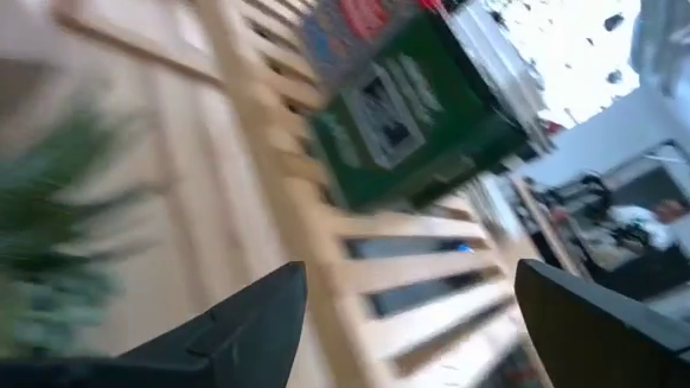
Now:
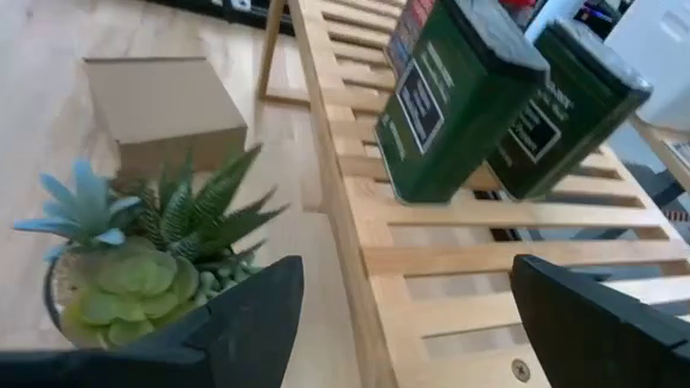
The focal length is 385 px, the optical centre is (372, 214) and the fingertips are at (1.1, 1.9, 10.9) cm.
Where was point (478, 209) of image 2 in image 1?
[394, 222]
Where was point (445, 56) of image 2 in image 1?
[434, 78]
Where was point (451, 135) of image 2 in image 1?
[427, 158]
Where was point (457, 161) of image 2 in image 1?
[415, 181]
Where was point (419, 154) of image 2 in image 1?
[381, 167]
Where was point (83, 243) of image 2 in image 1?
out of view
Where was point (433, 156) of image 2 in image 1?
[400, 173]
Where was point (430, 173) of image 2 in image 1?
[389, 189]
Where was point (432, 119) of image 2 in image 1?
[399, 134]
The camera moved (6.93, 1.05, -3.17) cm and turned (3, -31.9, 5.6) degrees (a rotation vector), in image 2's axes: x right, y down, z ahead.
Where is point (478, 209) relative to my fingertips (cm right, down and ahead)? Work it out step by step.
Match in image 1: (394, 222)
Lens distortion: small
Corrected for the turn = (394, 222) rotated by (-3, 31.9, -5.6) degrees = (645, 232)
Shift in x = 645 - 478 = 167 px
Pixels from centre = 645 - 372 = 273 px
Depth = (focal length * move right - pixels from centre * move ahead) / shift = (385 * 6.93 - 273 * (-3.17)) / 167 = (2668.05 - (-865.41)) / 167 = 3533.46 / 167 = 21.2 cm
Right of the camera = (x - centre x) * depth / focal length = (478 - 372) * 21.2 / 385 = 5.8 cm
Down from the camera = (y - centre y) * depth / focal length = (209 - 214) * 21.2 / 385 = -0.3 cm
Offset = (right, down, depth) - fingertips = (5.8, -0.3, 21.2) - (1.1, 1.9, 10.9) = (4.7, -2.2, 10.3) cm
Between the fingers? no
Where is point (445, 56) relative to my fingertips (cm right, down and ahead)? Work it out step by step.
Match in image 1: (434, 78)
Lens distortion: small
Corrected for the turn = (434, 78) rotated by (-3, 31.9, -5.6) degrees = (683, 46)
Shift in x = 683 - 445 = 238 px
Pixels from centre = 683 - 372 = 311 px
Depth = (focal length * move right - pixels from centre * move ahead) / shift = (385 * 6.93 - 311 * (-3.17)) / 238 = (2668.05 - (-985.87)) / 238 = 3653.92 / 238 = 15.4 cm
Right of the camera = (x - centre x) * depth / focal length = (445 - 372) * 15.4 / 385 = 2.9 cm
Down from the camera = (y - centre y) * depth / focal length = (56 - 214) * 15.4 / 385 = -6.3 cm
Offset = (right, down, depth) - fingertips = (2.9, -6.3, 15.4) - (1.1, 1.9, 10.9) = (1.8, -8.2, 4.5) cm
Between the fingers? no
